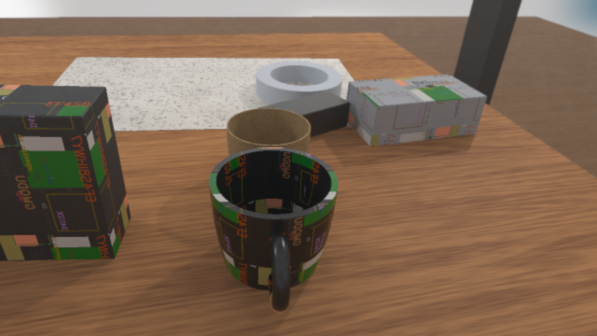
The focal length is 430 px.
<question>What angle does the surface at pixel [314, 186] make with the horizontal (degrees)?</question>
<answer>86 degrees</answer>
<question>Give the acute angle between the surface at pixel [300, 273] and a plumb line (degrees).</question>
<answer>11 degrees</answer>
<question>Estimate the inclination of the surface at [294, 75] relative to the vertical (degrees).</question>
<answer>0 degrees</answer>
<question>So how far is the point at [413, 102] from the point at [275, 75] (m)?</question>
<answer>0.211 m</answer>
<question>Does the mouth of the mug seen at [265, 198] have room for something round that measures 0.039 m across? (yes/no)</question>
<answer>yes</answer>
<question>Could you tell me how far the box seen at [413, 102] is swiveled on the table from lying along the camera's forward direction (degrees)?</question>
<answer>70 degrees</answer>
